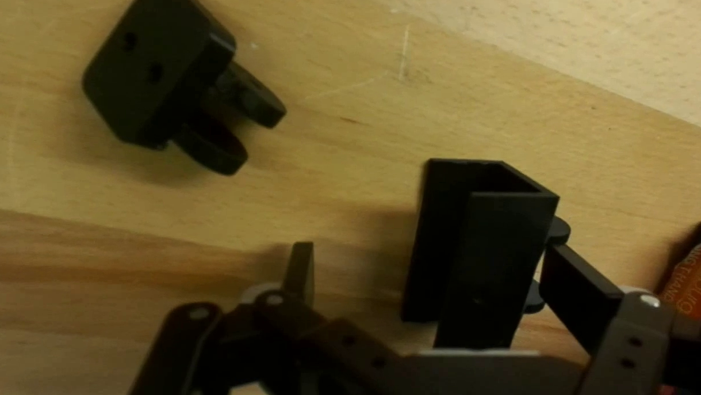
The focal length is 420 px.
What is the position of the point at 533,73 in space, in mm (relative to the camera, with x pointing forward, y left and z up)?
(154, -67, 45)

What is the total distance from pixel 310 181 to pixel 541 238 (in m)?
0.083

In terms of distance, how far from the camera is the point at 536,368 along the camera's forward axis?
88mm

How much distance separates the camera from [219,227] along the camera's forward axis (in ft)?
0.509

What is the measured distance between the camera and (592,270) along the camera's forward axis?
13.2 cm

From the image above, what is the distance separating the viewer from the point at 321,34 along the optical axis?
134mm

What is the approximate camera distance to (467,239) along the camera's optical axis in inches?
5.59

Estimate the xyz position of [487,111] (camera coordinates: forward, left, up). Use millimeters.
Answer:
(156, -50, 32)

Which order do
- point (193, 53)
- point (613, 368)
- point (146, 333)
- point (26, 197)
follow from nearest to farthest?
point (613, 368) → point (193, 53) → point (26, 197) → point (146, 333)

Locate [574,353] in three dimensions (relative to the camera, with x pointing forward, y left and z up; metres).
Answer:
(0.227, -0.121, -0.084)

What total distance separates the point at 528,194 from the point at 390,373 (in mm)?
85

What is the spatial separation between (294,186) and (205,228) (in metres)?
0.036

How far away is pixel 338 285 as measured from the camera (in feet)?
0.581

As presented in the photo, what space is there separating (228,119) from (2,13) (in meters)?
0.064

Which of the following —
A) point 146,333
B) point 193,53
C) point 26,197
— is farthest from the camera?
point 146,333

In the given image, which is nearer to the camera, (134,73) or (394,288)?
(134,73)

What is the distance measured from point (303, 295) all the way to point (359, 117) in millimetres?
64

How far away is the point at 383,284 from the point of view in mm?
181

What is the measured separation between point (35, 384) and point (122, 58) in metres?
0.143

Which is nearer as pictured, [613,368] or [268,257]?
[613,368]

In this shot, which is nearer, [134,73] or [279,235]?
[134,73]

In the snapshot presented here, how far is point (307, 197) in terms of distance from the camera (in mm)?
157

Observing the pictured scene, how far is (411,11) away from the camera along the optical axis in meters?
0.136
